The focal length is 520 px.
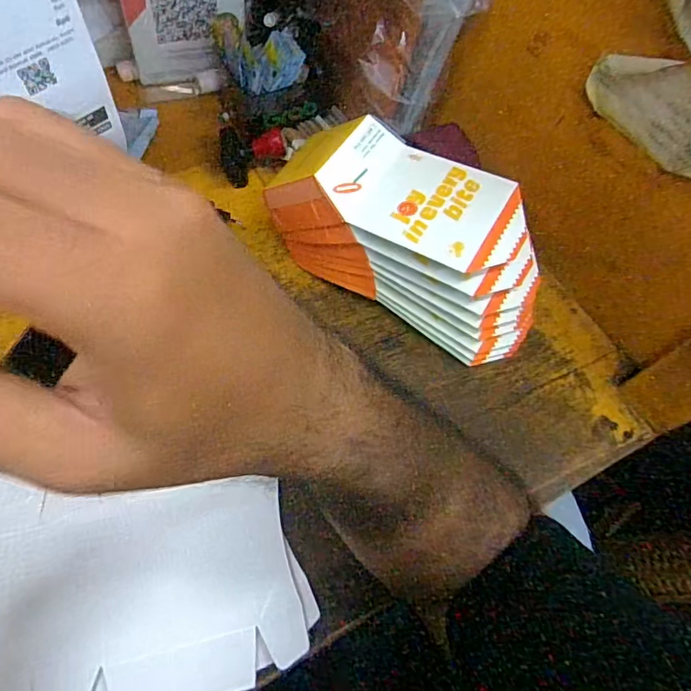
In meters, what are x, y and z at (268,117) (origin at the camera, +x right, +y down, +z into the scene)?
(-0.091, -0.268, 0.579)

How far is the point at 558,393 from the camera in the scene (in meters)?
0.53

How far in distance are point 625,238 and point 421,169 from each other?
0.668 feet

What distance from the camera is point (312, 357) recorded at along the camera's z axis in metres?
0.18

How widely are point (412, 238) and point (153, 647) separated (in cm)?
36.1

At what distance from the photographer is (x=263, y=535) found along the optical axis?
1.431ft

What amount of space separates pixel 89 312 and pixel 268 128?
0.51 m

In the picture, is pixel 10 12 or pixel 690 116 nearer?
pixel 10 12

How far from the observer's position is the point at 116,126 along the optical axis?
37.9 cm

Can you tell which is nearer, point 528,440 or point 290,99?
point 528,440

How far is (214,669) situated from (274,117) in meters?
0.52

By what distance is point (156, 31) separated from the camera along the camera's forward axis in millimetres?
577

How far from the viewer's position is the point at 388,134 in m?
0.47

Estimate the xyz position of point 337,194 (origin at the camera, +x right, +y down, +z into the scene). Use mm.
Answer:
(-8, -132, 439)

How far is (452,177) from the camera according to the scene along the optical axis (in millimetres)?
453

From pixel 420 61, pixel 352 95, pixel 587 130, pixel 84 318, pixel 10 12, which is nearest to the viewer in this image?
pixel 84 318

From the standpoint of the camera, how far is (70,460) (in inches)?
5.40

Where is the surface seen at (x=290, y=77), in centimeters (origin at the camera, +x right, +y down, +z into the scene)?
(-6.1, -29.6, 53.8)

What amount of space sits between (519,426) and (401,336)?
135mm

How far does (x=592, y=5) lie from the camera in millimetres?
407

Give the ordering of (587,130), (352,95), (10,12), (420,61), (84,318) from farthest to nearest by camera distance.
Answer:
(352,95), (420,61), (587,130), (10,12), (84,318)

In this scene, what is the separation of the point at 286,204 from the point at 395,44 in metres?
0.21

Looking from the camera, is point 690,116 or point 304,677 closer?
point 690,116
